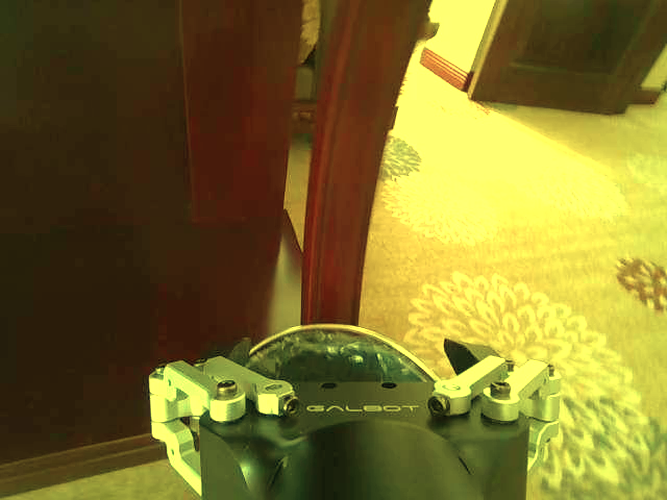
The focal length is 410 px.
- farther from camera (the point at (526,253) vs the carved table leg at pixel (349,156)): the point at (526,253)
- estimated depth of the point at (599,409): 68.7 cm
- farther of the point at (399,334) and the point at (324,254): the point at (399,334)
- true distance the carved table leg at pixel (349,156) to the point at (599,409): 64.4 cm
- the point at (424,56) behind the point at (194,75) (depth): 153.6 cm
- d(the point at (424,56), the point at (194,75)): 186.0 cm
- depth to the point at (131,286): 64.7 cm
